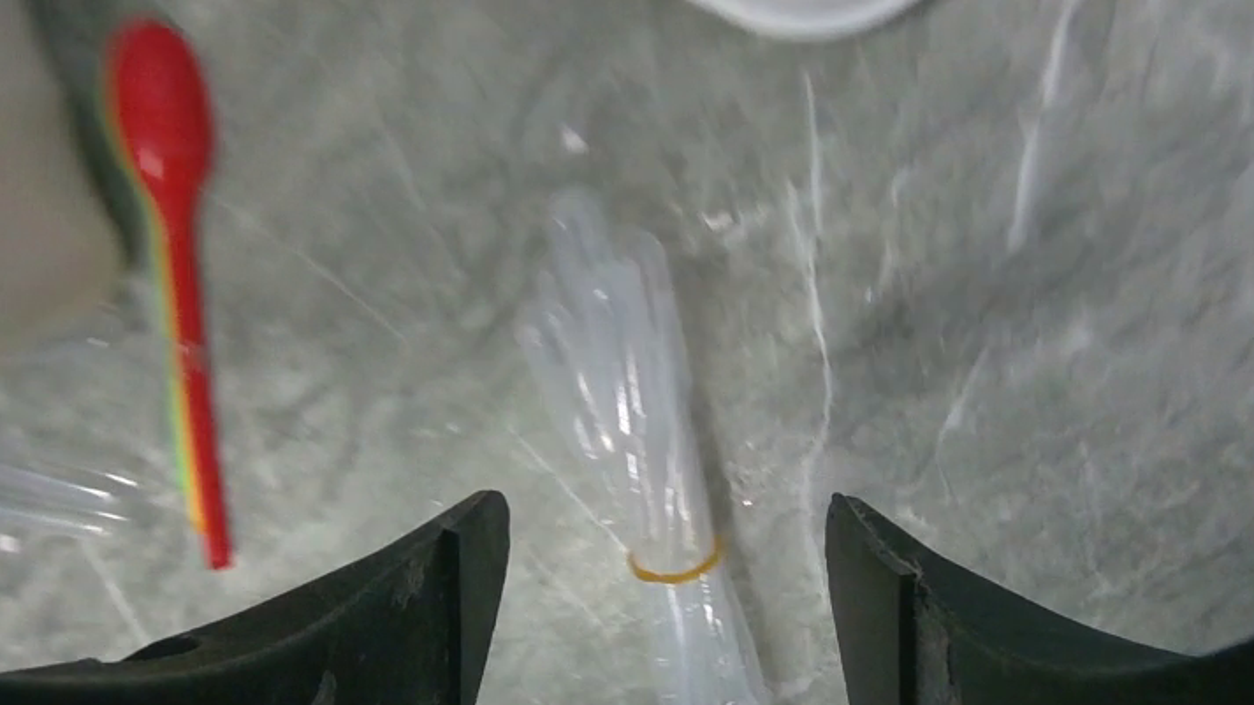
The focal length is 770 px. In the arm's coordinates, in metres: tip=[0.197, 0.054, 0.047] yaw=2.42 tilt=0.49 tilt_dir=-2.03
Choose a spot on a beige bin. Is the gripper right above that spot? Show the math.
Beige bin: at (27, 236)
Spot straight below the gripper: (699, 423)
Offset right in the picture ≈ -0.138 m
Offset up in the picture ≈ 0.049 m
Picture right, in the arm's axes = (cos(yaw), sin(yaw)) = (cos(2.42), sin(2.42)) = (-0.751, 0.661)
Picture up, in the arm's axes = (-sin(yaw), cos(yaw)) = (-0.661, -0.751)
Move = offset right × picture right + offset up × picture up = -0.138 × (-0.751, 0.661) + 0.049 × (-0.661, -0.751) = (0.071, -0.128) m
Goal = tip + move = (0.197, 0.054) + (0.071, -0.128) = (0.268, -0.074) m
Distance to move = √(0.071² + (-0.128)²) = 0.146 m
Lined up (within 0.02 m)? 0.146 ≥ 0.02, so no
